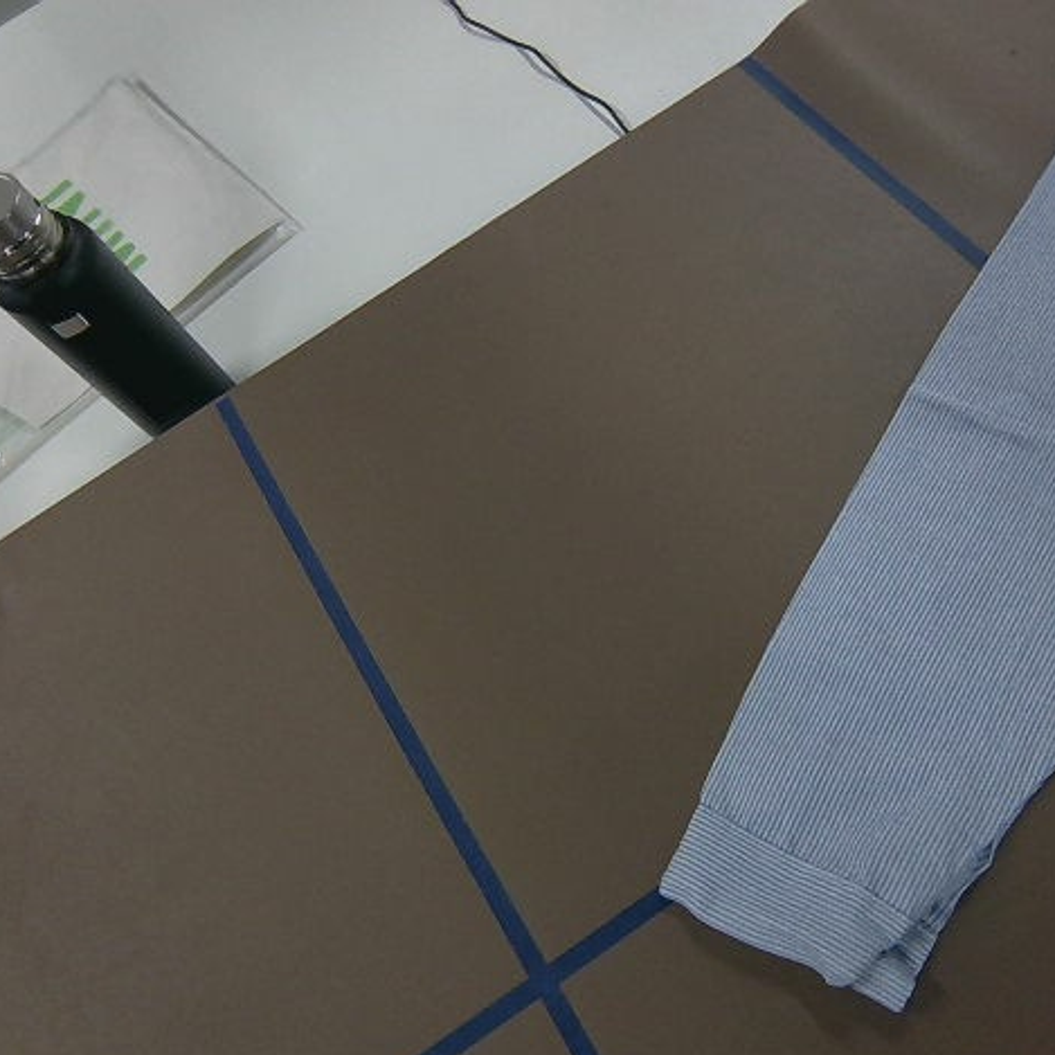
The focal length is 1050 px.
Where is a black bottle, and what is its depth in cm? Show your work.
Pixel: (52, 271)
Edges: (44, 340), (120, 264)
Size in the image = √((120 - 44)² + (340 - 264)²) = 107 px
True size ≈ 6.4 cm
Depth = focal length · true size / size in the image = 1050 · 6.4 / 107 = 62.8 cm
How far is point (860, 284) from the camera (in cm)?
59.4
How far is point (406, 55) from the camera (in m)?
0.910
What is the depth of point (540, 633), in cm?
54.4
